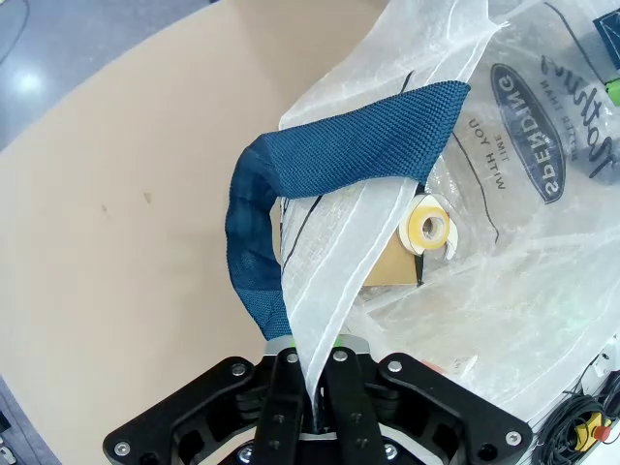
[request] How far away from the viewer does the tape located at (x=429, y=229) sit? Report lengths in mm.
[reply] The depth is 373 mm.
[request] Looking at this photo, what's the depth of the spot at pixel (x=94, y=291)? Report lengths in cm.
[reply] It's about 36.9 cm away.
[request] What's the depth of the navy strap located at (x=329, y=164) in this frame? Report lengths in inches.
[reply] Close to 4.7 in.
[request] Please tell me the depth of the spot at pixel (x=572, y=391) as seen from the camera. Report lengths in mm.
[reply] About 570 mm.
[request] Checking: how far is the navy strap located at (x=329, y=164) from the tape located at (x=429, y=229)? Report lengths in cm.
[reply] My estimate is 28.5 cm.
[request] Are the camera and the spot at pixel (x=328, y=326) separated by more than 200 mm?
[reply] no
